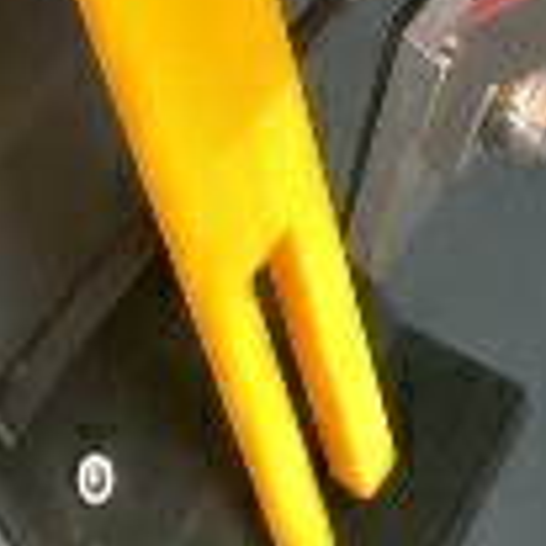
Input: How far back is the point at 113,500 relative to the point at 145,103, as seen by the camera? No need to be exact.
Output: 6 cm
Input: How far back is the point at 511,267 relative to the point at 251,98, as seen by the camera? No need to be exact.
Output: 13 cm
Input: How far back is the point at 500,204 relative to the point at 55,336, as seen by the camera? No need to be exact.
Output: 14 cm
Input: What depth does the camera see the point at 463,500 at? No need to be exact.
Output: 23 cm
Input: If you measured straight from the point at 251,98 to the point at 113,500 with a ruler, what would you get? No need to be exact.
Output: 9 cm
